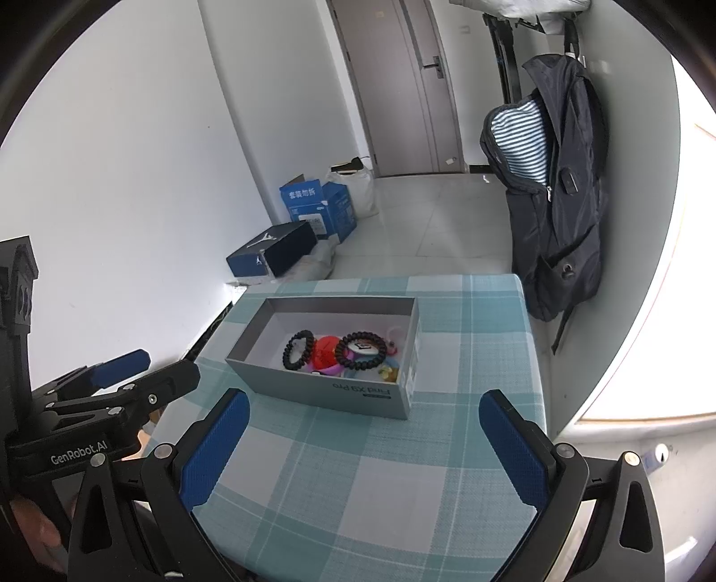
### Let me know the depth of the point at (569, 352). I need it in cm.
49 cm

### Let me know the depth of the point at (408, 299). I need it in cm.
25 cm

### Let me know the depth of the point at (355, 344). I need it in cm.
28 cm

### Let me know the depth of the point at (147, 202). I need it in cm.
71 cm

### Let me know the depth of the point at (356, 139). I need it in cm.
213 cm

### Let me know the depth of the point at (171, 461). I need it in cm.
6 cm

